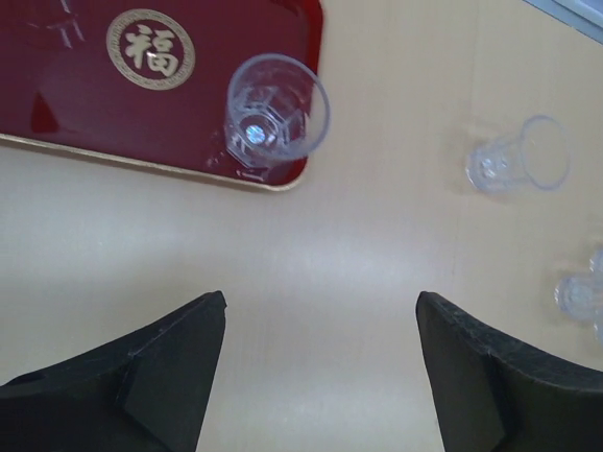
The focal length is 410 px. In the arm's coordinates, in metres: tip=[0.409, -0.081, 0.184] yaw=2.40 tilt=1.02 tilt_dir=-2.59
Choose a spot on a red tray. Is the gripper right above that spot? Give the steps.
Red tray: pixel (87, 89)
Going straight down, the gripper lands at: (237, 294)
Gap right in the picture ≈ -0.102 m
Gap up in the picture ≈ 0.138 m
Picture right, in the arm's axes = (cos(yaw), sin(yaw)) = (cos(2.40), sin(2.40)) = (-0.737, 0.675)
Picture up, in the arm's axes = (-sin(yaw), cos(yaw)) = (-0.675, -0.737)
Move = gap right · picture right + gap up · picture up = -0.102 · (-0.737, 0.675) + 0.138 · (-0.675, -0.737) = (-0.018, -0.171) m
Goal = tip + move = (0.409, -0.081) + (-0.018, -0.171) = (0.391, -0.252) m
Distance to move = √((-0.018)² + (-0.171)²) = 0.172 m
Lined up (within 0.02 m)? 0.172 ≥ 0.02, so no
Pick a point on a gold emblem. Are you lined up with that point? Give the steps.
Gold emblem: pixel (151, 49)
Going straight down, the gripper lands at: (237, 294)
Gap right in the picture ≈ -0.063 m
Gap up in the picture ≈ 0.173 m
Picture right, in the arm's axes = (cos(yaw), sin(yaw)) = (cos(2.40), sin(2.40)) = (-0.737, 0.675)
Picture up, in the arm's axes = (-sin(yaw), cos(yaw)) = (-0.675, -0.737)
Move = gap right · picture right + gap up · picture up = -0.063 · (-0.737, 0.675) + 0.173 · (-0.675, -0.737) = (-0.070, -0.170) m
Goal = tip + move = (0.409, -0.081) + (-0.070, -0.170) = (0.339, -0.251) m
Distance to move = √((-0.070)² + (-0.170)²) = 0.184 m
Lined up (within 0.02 m)? 0.184 ≥ 0.02, so no
